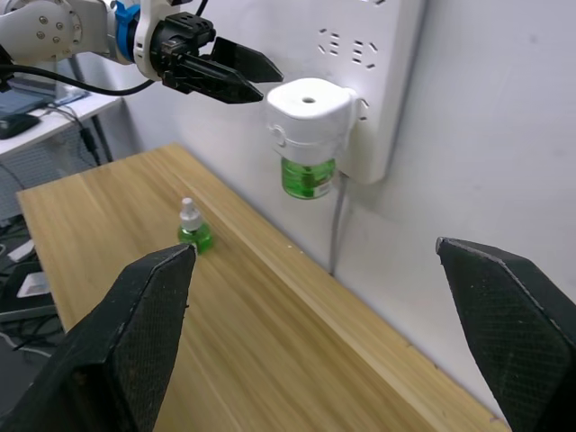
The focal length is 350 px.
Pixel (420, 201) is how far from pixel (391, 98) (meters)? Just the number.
0.10
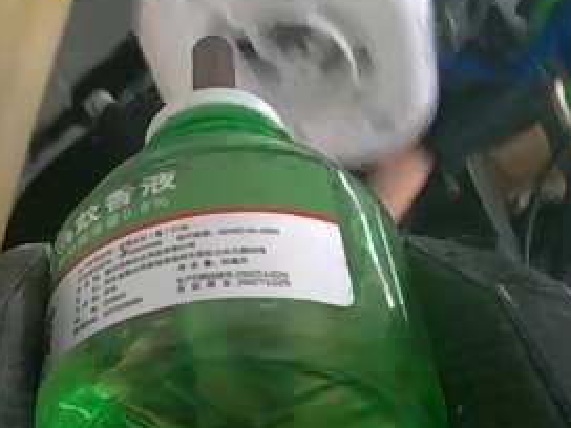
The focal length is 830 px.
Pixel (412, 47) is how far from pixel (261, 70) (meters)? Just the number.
0.03
